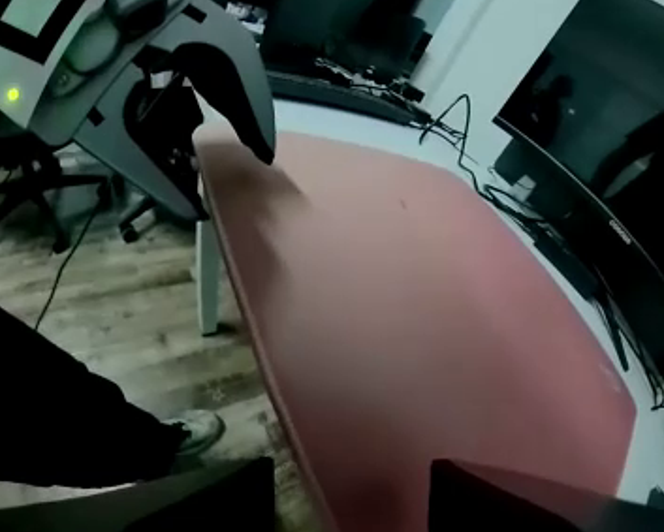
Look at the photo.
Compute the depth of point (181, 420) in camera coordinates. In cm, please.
65.1 cm

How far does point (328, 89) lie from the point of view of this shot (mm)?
454 mm

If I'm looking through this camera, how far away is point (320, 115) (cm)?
41.2 cm

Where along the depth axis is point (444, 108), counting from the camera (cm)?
77.2 cm

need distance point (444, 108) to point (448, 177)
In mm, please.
514 mm

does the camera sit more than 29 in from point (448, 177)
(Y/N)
N

